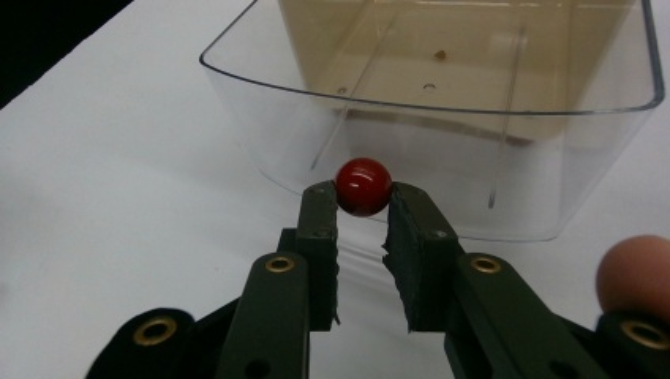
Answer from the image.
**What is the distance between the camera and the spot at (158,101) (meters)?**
Around 0.250 m

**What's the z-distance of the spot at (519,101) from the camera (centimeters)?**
Around 18.5 cm

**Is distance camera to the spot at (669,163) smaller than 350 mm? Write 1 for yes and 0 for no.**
1

